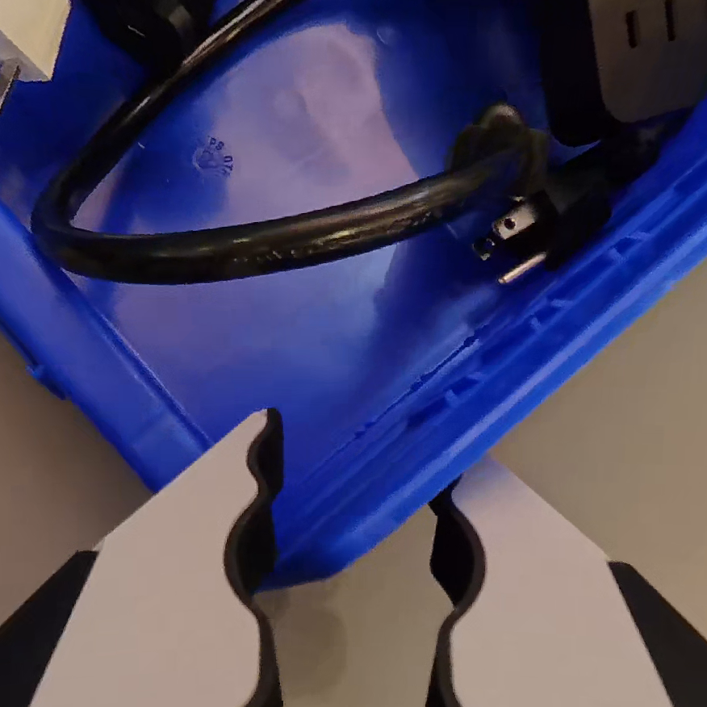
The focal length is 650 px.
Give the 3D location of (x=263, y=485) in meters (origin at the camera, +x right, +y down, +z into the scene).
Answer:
(-0.016, 0.025, 0.112)

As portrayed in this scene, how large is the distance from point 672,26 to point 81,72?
0.529ft

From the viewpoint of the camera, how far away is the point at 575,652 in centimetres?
7.3

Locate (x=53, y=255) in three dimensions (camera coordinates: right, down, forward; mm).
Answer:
(-62, -17, 141)

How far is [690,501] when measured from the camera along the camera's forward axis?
0.209 m

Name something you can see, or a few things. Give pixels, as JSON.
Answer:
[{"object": "black cord", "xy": [249, 250]}]

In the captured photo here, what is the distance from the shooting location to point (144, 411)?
0.144 metres

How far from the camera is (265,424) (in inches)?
4.87

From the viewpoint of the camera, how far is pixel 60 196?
16.6cm

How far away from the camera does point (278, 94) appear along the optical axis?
0.729ft

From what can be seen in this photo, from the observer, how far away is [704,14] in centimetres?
18.7

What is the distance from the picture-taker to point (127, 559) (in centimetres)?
8.8
